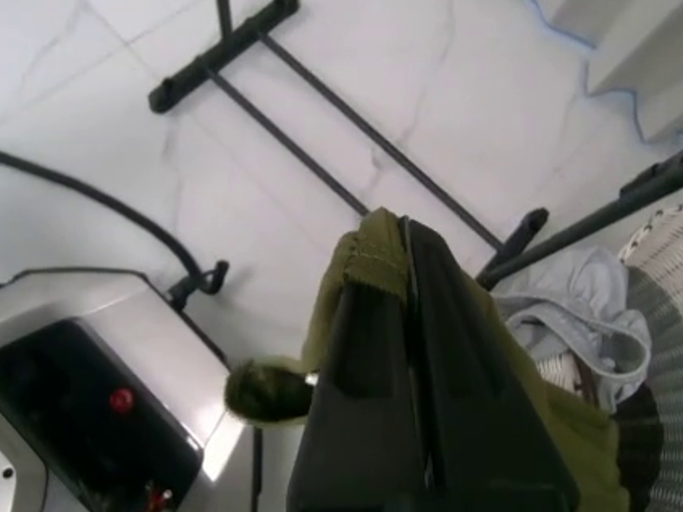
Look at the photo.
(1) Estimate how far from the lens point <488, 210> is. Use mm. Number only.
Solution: 1104
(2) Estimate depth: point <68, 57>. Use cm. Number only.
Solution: 106.1
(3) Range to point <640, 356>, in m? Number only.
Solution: 0.488
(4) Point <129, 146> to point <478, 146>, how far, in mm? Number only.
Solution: 726
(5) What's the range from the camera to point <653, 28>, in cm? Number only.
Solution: 101.6
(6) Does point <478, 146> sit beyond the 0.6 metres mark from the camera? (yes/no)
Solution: Yes.
